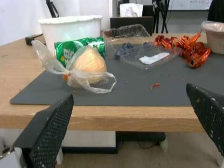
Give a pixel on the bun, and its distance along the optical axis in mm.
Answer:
(89,63), 296 mm

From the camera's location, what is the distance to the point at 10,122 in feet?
0.815

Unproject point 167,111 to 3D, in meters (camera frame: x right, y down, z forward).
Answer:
(0.096, 0.035, 0.229)

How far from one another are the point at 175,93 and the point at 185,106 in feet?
0.127

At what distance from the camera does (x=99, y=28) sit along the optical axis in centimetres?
48.7

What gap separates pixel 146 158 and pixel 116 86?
0.961 metres

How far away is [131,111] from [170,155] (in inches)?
42.23

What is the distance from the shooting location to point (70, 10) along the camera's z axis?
827mm

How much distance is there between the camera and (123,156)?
1133 mm

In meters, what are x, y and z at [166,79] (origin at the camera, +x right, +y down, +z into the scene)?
(0.130, -0.008, 0.318)

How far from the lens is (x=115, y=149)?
1.146 metres

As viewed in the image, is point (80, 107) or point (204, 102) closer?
point (204, 102)

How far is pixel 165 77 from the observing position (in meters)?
0.329

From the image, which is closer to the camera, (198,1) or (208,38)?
(208,38)

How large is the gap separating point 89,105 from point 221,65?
378 mm

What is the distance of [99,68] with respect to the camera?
0.989 ft

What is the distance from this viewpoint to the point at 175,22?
99.56 inches

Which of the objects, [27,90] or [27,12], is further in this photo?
[27,12]
